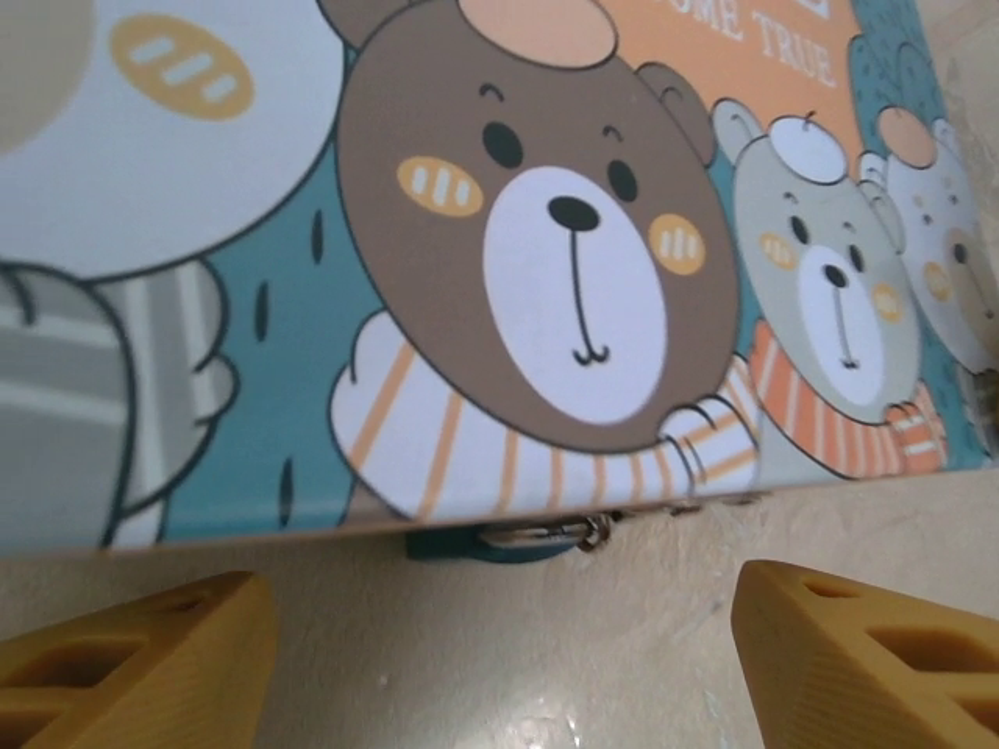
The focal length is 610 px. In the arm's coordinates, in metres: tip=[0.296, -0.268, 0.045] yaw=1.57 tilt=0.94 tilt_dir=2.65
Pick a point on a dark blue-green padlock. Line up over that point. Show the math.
Dark blue-green padlock: at (465, 543)
Going straight down, the gripper lands at: (412, 597)
Gap right in the image ≈ 0.010 m
Gap up in the image ≈ 0.010 m
Image right, in the arm's axes = (cos(yaw), sin(yaw)) = (cos(1.57), sin(1.57)) = (0.001, 1.000)
Image up, in the arm's axes = (-sin(yaw), cos(yaw)) = (-1.000, 0.001)
Move = gap right * image right + gap up * image up = 0.010 * (0.001, 1.000) + 0.010 * (-1.000, 0.001) = (-0.010, 0.010) m
Goal = tip + move = (0.296, -0.268) + (-0.010, 0.010) = (0.286, -0.258) m
Length of the move = sqrt((-0.010)^2 + 0.010^2) = 0.014 m
Lined up already (within 0.02 m)? 0.014 < 0.02, so yes
